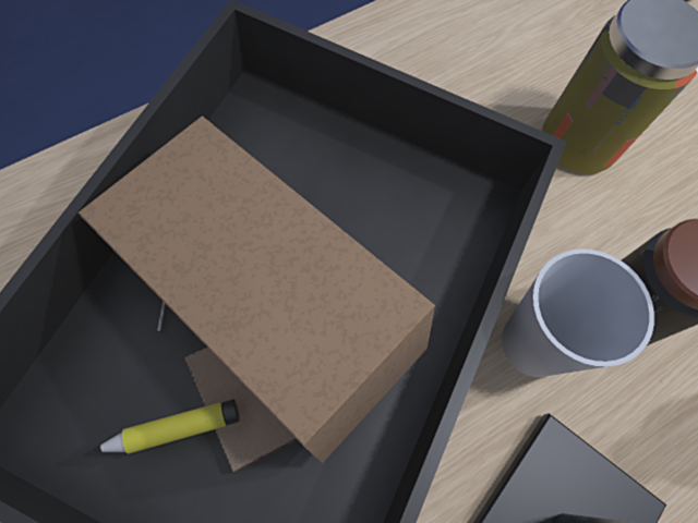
Query: Estimate how far from the lens the box at [265, 282] is. (Unit: inches)
Result: 13.2 inches
Query: Tell me the distance from the camera to the marker at [172, 428]. (Unit: inches)
Result: 14.4 inches
Query: how far away is the spot at [159, 166] from the camera in this shot
(Unit: inches)
Result: 14.9 inches
